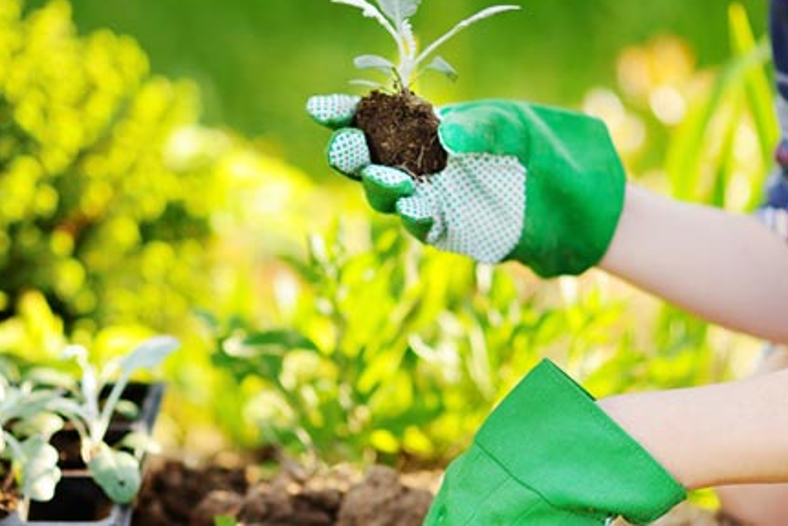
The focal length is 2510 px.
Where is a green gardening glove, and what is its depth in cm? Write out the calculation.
Location: (497, 184)
Endpoints: (328, 147), (622, 206)
Apparent size = sqrt((622 - 328)^2 + (206 - 147)^2) = 300 px
Physical size ≈ 19.2 cm
Distance from the camera = focal length * physical size / apparent size = 2510 * 19.2 / 300 = 160.6 cm
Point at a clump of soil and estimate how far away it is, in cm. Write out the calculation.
Location: (402, 132)
Endpoints: (361, 99), (442, 167)
Apparent size = sqrt((442 - 361)^2 + (167 - 99)^2) = 106 px
Physical size ≈ 6.4 cm
Distance from the camera = focal length * physical size / apparent size = 2510 * 6.4 / 106 = 151.5 cm
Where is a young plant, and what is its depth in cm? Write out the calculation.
Location: (101, 415)
Endpoints: (107, 495), (116, 360)
Apparent size = sqrt((116 - 107)^2 + (495 - 360)^2) = 135 px
Physical size ≈ 8.8 cm
Distance from the camera = focal length * physical size / apparent size = 2510 * 8.8 / 135 = 163.6 cm
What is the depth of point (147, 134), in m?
2.07
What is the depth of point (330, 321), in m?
1.82
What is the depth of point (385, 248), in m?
1.81
